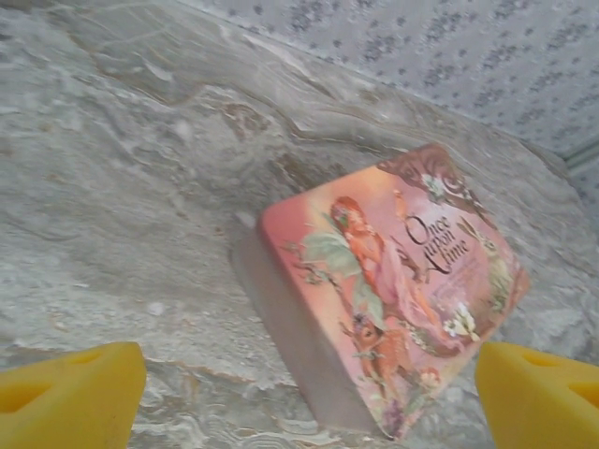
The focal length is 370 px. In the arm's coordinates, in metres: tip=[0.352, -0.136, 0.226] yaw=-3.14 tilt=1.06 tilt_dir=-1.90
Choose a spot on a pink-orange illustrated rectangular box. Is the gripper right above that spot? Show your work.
Pink-orange illustrated rectangular box: at (393, 290)
Going straight down, the gripper lands at: (155, 401)
Gap right in the picture: about 0.147 m
Gap up in the picture: about 0.080 m
Picture right, in the arm's axes = (cos(yaw), sin(yaw)) = (cos(-3.14), sin(-3.14)) = (-1.000, -0.002)
Picture up, in the arm's axes = (-sin(yaw), cos(yaw)) = (0.002, -1.000)
Move = gap right * picture right + gap up * picture up = 0.147 * (-1.000, -0.002) + 0.080 * (0.002, -1.000) = (-0.147, -0.080) m
New position = tip + move = (0.352, -0.136) + (-0.147, -0.080) = (0.205, -0.216) m
Distance to move = sqrt((-0.147)^2 + (-0.080)^2) = 0.167 m
Lined up (within 0.02 m)? 0.167 >= 0.02, so no
